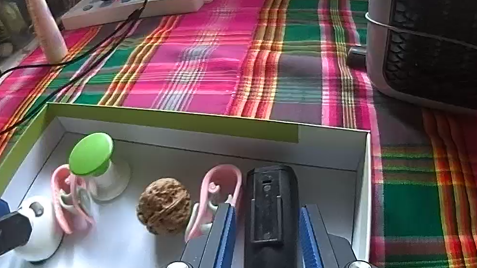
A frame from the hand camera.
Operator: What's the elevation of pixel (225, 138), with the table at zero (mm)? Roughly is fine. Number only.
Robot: 20
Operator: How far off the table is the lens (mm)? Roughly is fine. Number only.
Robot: 147
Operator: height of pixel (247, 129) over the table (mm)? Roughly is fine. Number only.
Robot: 29
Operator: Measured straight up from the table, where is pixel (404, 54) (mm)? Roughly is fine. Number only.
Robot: 46
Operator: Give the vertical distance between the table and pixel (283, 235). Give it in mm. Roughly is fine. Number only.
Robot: 22
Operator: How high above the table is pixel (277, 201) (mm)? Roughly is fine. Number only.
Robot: 22
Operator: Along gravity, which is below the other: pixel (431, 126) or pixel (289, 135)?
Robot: pixel (431, 126)
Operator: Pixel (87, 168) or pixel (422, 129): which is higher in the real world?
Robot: pixel (87, 168)
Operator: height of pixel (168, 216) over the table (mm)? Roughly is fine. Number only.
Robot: 22
